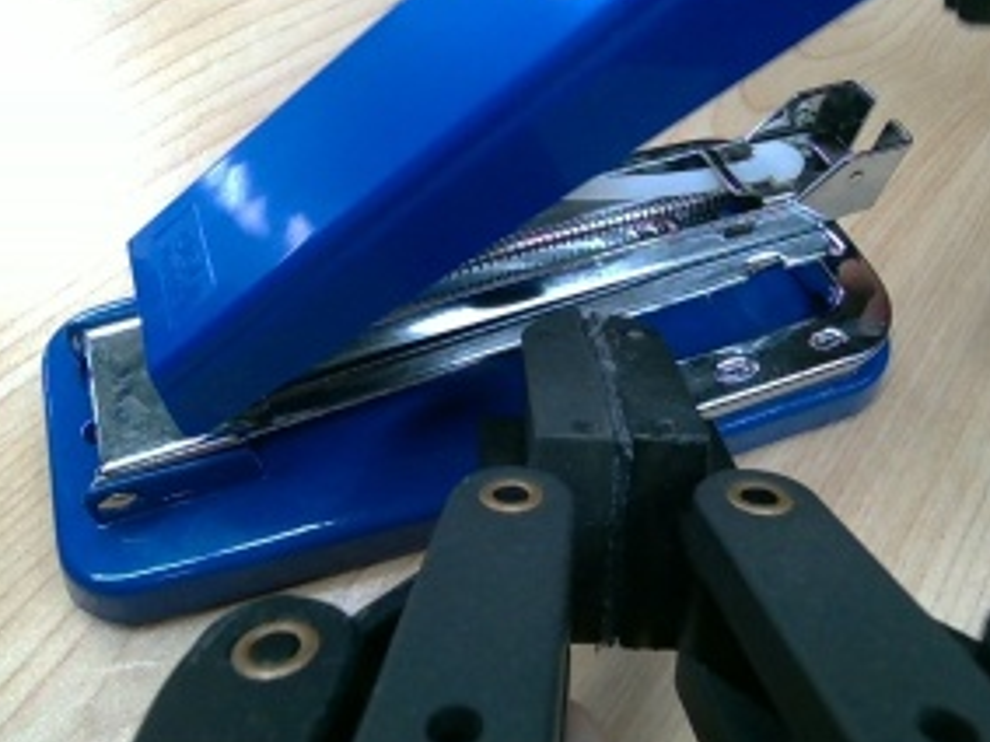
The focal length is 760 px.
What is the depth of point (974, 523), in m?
0.123
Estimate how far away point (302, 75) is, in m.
0.171
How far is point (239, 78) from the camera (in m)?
0.169
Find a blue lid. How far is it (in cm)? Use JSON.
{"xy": [554, 47], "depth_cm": 7.2}
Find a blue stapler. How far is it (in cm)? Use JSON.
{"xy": [435, 204], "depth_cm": 8.0}
